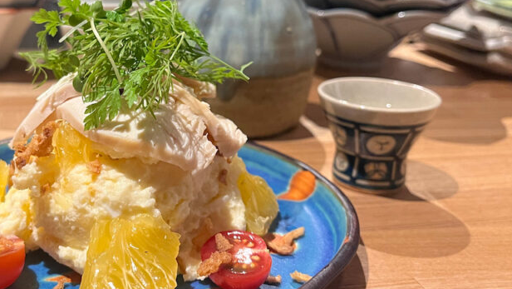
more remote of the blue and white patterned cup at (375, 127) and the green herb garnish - the blue and white patterned cup
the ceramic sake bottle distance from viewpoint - 14.5 in
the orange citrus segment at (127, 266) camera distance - 9.1 in
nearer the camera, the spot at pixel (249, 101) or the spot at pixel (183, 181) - the spot at pixel (183, 181)
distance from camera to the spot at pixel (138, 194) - 10.0 in
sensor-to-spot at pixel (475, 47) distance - 21.4 in
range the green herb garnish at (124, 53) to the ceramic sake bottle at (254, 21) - 4.8 in
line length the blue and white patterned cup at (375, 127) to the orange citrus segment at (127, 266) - 5.7 in
